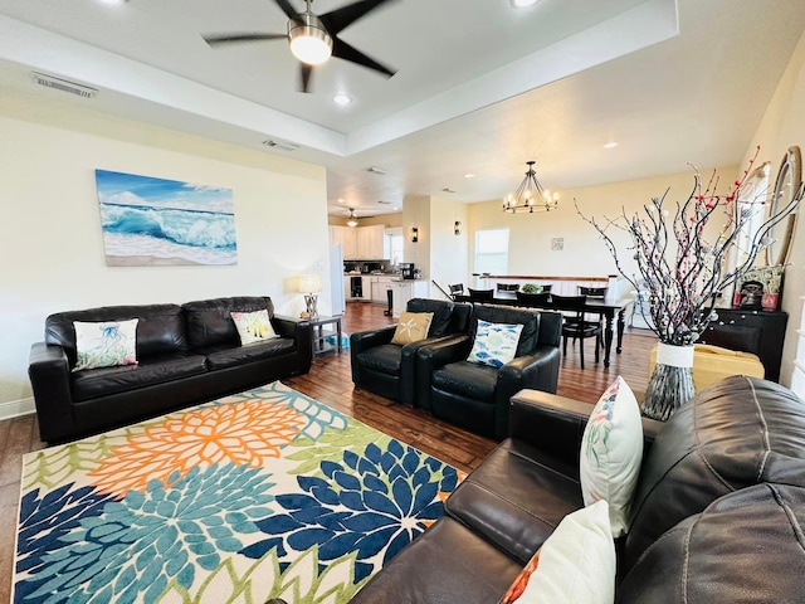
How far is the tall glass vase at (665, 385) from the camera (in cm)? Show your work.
Edge pixels: (679, 345), (663, 420)
True size ≈ 31.3 cm
Size in pixels = √((679 − 663)² + (420 − 345)²) = 77 px
Focal length ≈ 330 px
Distance = focal length × true size ÷ size in pixels = 330 × 31.3 ÷ 77 = 134.1 cm
